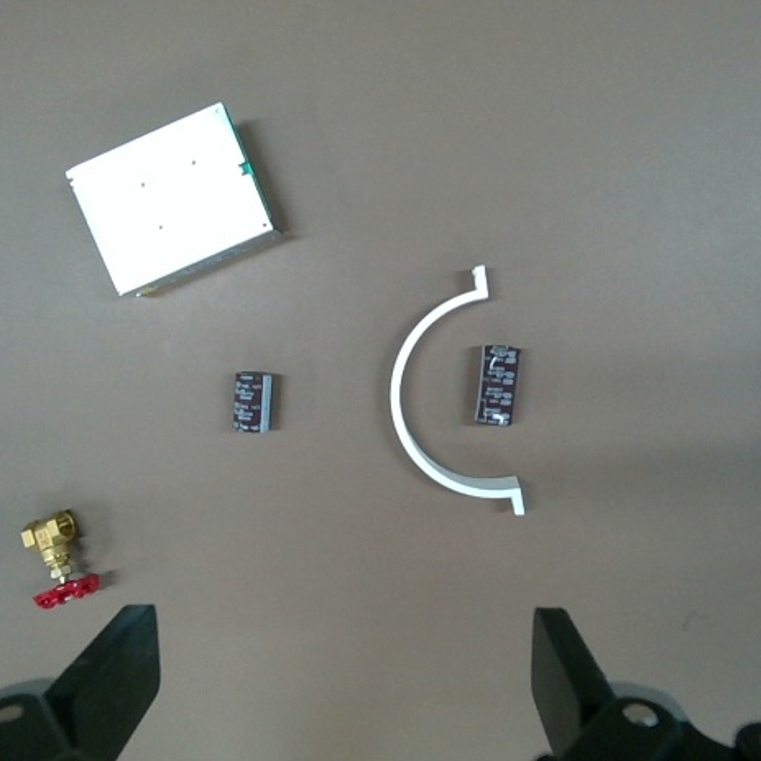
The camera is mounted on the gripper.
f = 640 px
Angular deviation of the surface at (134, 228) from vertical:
89°
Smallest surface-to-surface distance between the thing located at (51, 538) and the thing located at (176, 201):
197 millimeters
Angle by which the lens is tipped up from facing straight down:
6°
